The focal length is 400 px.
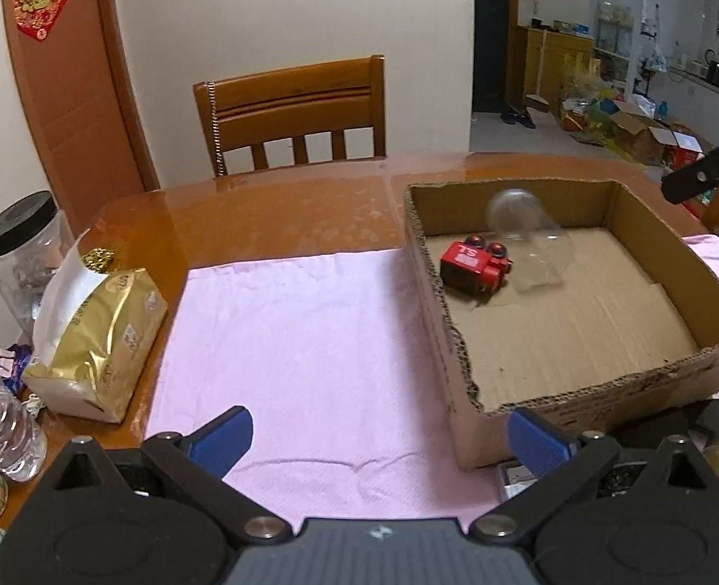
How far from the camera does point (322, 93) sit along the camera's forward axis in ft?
2.36

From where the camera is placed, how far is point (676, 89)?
2893mm

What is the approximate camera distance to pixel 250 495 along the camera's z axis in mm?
219

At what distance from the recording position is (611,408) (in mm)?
189

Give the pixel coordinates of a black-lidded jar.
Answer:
[23,250]

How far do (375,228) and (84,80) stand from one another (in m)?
1.70

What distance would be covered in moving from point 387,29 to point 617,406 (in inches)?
75.80

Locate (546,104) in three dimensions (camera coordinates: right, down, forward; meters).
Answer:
(1.689, -1.772, 3.066)

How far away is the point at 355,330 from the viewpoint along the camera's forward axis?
31.7 centimetres

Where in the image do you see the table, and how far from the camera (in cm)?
(280, 210), 47.9 cm

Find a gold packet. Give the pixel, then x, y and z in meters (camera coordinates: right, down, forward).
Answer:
(97, 337), at (-0.206, 0.032, 0.258)

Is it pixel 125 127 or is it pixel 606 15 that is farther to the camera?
pixel 606 15

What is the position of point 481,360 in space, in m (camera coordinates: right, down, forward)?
(0.087, 0.048, 0.269)

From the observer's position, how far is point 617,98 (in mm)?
2686

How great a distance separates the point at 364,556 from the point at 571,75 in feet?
12.94

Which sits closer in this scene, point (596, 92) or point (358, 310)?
point (358, 310)

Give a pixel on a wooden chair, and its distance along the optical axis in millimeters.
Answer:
(301, 114), 727 millimeters

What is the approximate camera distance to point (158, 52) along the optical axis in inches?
59.27

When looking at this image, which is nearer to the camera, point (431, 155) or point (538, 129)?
point (431, 155)

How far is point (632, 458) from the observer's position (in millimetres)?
73

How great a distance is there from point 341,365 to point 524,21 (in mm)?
3983
